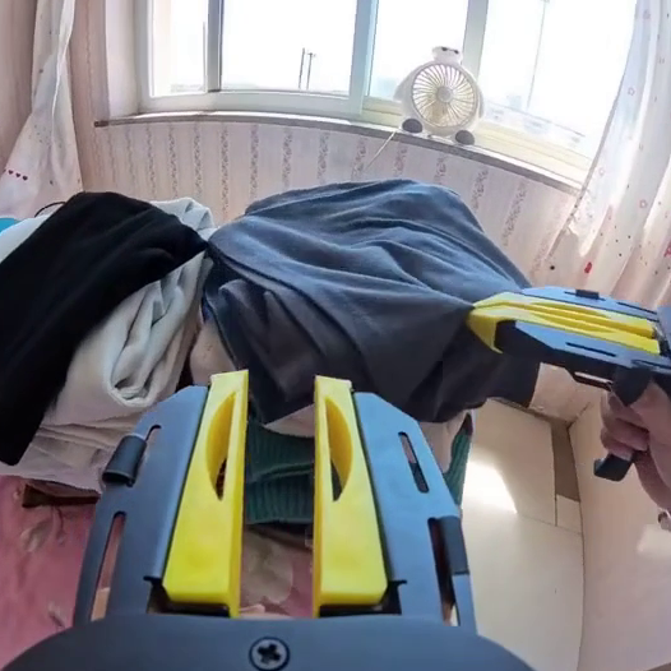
Query: Next, the distance between the surface at (63, 544) and the surface at (92, 265). Report lengths in centimeters.
Result: Around 34.2 centimetres.
Query: Next, the distance between the surface at (254, 171) and the surface at (533, 276). Report lengths in centimeters.
Result: Around 111.1 centimetres.
Query: Next, the distance between the surface at (411, 564) and the surface at (297, 153). Report lengths in centimeters.
Result: Around 140.5 centimetres.
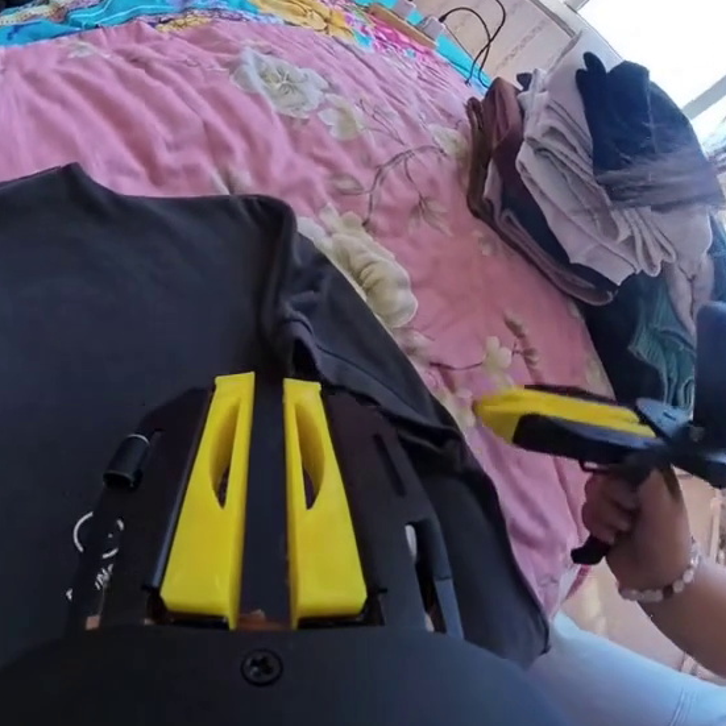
Query: Next, the distance between the surface at (497, 594) and the surface at (503, 293). Report lengths in centimeters.
Result: Around 32.0 centimetres.
Query: Next, the distance between the surface at (247, 225) and the surface at (199, 110). Report lengths in centimeters.
Result: Around 12.8 centimetres.
Query: Next, the distance between the surface at (373, 84) and the surface at (431, 378). Report lengths in centimeters.
Result: Around 43.3 centimetres.
